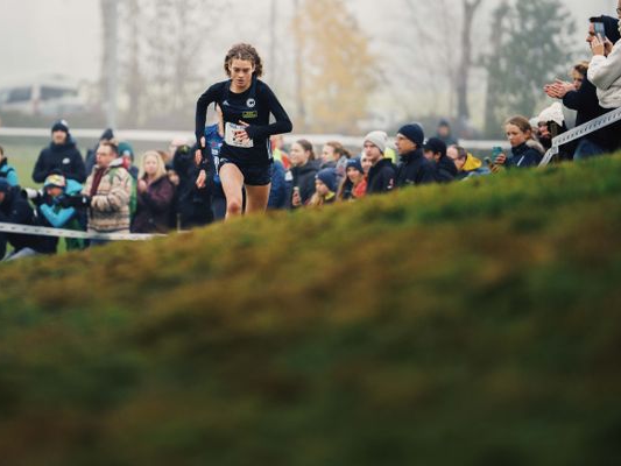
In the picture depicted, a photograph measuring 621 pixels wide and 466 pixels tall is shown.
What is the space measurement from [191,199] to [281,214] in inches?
310

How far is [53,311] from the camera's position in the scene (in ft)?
25.6

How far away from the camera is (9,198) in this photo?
58.9 feet

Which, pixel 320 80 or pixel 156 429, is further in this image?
pixel 320 80

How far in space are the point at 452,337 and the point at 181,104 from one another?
5280cm

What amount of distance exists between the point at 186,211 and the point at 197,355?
1165 cm

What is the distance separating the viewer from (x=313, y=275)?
7.04m

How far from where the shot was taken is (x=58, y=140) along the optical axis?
19724 mm

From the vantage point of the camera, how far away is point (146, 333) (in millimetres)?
6563

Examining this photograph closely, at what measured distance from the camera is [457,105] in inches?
2154

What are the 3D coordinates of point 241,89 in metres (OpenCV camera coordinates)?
(-0.63, -1.31, 13.09)

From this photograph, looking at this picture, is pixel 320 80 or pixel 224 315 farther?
pixel 320 80

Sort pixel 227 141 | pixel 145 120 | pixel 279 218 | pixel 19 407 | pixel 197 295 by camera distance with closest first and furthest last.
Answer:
pixel 19 407
pixel 197 295
pixel 279 218
pixel 227 141
pixel 145 120

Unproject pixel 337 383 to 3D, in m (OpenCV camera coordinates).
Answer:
(0.10, 0.58, 5.52)

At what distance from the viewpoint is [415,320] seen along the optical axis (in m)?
6.04

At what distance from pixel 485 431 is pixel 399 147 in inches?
385

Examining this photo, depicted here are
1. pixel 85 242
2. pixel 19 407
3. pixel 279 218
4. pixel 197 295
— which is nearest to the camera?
pixel 19 407

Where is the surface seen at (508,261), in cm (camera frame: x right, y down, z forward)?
(91, 13, 663)

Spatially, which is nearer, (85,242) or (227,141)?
(227,141)

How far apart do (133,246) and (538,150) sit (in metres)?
5.04

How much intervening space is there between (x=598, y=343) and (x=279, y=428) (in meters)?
1.29

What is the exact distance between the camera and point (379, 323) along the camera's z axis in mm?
6127

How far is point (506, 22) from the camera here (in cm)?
4996
